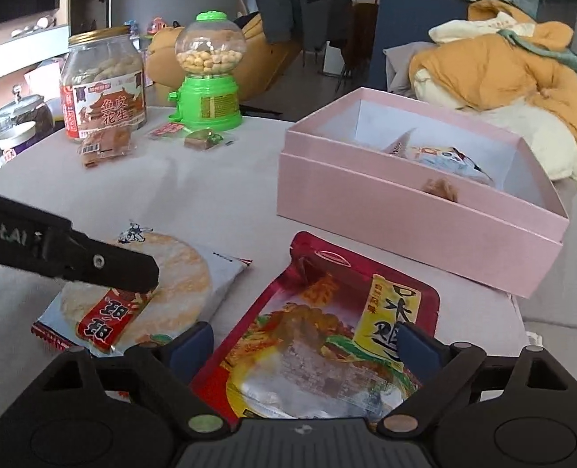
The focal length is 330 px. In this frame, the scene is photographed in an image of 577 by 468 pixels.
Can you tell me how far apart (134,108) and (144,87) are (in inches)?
1.38

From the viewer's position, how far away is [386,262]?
0.208 meters

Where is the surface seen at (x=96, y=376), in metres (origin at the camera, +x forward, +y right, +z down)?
(0.066, -0.048, 0.035)

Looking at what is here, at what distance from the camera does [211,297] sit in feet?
0.516

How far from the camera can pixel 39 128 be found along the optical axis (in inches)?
20.62

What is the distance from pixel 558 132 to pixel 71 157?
86.7 cm

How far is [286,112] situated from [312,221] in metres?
2.052

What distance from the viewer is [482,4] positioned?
0.941 meters

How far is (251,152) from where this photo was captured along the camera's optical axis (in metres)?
0.329

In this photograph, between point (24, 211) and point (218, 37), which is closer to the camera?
point (24, 211)

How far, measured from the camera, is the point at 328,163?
204 millimetres

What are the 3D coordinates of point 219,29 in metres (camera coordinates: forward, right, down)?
(0.322, -0.081, -0.235)

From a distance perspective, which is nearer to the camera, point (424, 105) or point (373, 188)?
point (373, 188)

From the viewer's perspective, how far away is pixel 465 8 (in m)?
1.035

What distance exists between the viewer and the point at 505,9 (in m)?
0.829

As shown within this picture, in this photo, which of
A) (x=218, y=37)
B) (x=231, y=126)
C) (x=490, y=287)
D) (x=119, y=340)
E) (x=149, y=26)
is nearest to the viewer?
(x=119, y=340)

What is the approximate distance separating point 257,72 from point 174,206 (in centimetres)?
137.0

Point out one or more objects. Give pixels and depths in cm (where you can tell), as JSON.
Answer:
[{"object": "wrapped cake", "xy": [106, 145], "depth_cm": 29.1}, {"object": "green candy dispenser", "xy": [208, 83], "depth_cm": 35.2}, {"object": "rice cracker packet", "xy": [175, 278]}, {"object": "orange quilt", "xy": [498, 70], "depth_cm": 66.0}, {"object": "open pink box", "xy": [410, 216], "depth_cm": 19.5}, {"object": "peanut jar", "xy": [104, 87], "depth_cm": 31.5}]
